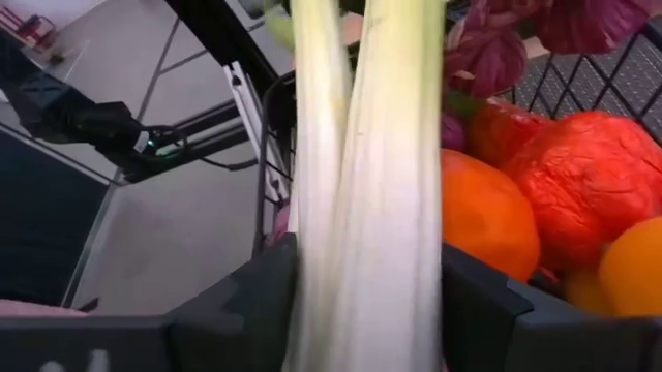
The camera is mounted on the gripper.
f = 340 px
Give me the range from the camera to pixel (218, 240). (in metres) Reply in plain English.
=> I'd estimate 1.54 meters.
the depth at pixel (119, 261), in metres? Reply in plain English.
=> Approximately 1.76 meters.
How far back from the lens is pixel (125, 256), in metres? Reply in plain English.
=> 1.76 meters, roughly.
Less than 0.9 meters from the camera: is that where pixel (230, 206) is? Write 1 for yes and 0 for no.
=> 0
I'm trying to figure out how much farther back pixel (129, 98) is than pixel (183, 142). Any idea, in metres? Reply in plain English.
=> About 2.25 meters further away.
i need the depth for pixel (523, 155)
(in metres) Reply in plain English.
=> Estimated at 0.15 meters.
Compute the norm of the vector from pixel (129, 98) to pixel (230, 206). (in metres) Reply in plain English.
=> Close to 1.81 meters.
